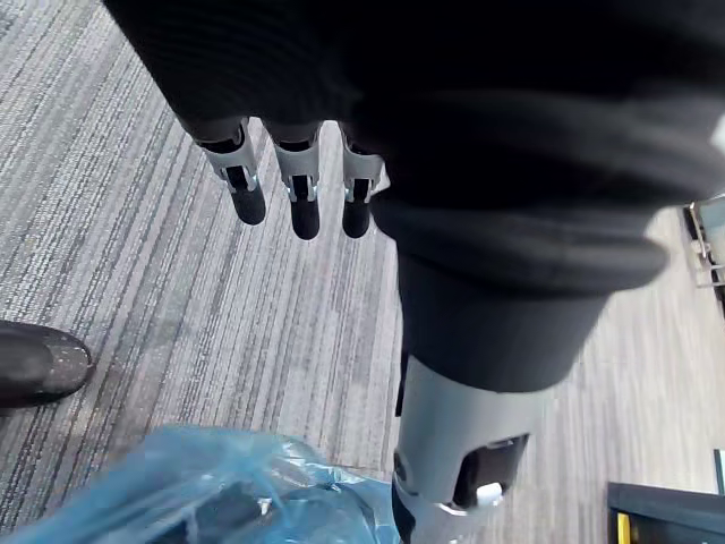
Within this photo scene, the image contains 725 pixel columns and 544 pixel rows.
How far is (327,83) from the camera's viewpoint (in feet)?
0.210

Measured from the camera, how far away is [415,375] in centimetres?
8.0

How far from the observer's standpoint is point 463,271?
0.061 meters

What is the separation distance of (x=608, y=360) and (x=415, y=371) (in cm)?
132.4

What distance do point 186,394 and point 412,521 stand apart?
1.053 ft

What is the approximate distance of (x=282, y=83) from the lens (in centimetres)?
6.8

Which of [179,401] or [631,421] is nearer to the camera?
[179,401]

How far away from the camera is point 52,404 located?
29.3cm

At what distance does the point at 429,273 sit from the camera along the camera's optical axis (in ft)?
0.219

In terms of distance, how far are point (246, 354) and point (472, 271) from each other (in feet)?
1.234

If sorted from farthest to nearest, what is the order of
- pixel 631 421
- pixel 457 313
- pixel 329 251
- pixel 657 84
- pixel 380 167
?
pixel 631 421
pixel 329 251
pixel 380 167
pixel 457 313
pixel 657 84

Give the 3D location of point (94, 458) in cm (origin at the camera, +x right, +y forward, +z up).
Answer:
(-23.7, 29.5, -15.1)

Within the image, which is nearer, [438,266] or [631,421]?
[438,266]

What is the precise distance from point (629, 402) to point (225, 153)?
4.967 ft

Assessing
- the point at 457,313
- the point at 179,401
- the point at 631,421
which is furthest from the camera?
the point at 631,421

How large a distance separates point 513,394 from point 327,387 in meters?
0.397

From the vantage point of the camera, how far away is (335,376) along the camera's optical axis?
454 millimetres

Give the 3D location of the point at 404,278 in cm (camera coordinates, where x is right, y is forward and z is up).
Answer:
(0.8, 7.4, 0.1)

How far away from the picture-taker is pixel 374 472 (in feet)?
1.518

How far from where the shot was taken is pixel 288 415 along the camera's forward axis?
0.406m

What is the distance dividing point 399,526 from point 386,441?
0.409 meters

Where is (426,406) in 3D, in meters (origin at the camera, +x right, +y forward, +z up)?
(0.013, 0.079, -0.028)

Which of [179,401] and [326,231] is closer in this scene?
[179,401]
